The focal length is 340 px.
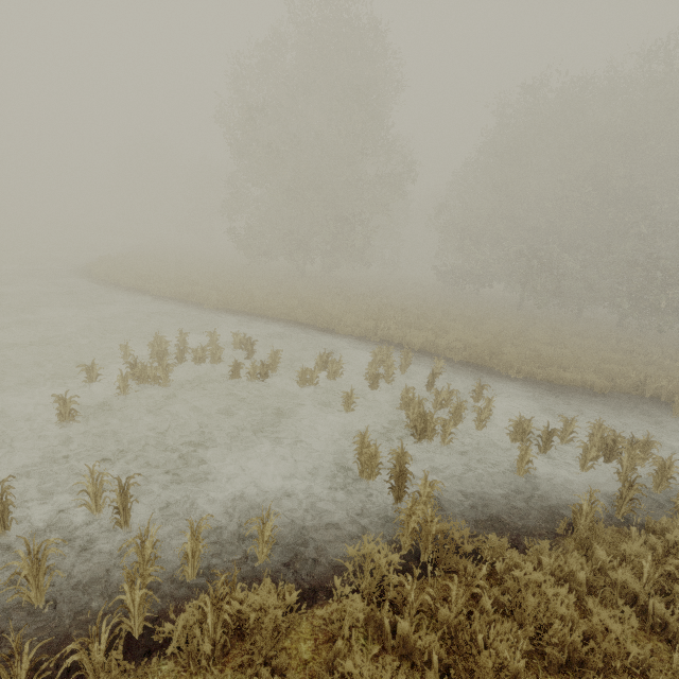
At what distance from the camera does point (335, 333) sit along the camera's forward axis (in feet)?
48.0

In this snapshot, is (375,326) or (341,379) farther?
(375,326)

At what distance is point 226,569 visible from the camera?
3.97 meters

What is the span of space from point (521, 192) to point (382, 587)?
28.4 m

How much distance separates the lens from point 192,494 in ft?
16.8

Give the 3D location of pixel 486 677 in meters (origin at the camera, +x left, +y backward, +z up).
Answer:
(-1.21, -2.80, -2.79)

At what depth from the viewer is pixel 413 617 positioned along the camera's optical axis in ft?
11.4

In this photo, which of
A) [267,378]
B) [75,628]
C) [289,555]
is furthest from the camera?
[267,378]

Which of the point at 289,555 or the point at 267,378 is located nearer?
the point at 289,555

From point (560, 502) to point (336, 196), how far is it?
24506mm

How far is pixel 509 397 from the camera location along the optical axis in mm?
10469

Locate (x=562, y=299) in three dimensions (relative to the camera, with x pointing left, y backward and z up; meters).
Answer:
(-17.96, -27.30, 3.20)

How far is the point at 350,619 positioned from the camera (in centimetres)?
325

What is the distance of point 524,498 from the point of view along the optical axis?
595 centimetres

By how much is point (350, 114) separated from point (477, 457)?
2359 centimetres

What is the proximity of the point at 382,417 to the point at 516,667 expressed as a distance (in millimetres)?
5429

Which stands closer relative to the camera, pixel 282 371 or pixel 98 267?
pixel 282 371

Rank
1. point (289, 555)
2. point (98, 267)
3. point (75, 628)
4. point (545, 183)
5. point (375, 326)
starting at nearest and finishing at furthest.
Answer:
1. point (75, 628)
2. point (289, 555)
3. point (375, 326)
4. point (98, 267)
5. point (545, 183)

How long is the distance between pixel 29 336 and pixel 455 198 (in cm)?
3167

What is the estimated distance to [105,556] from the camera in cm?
398

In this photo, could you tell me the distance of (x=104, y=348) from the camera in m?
10.3

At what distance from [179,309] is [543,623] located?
1546 cm
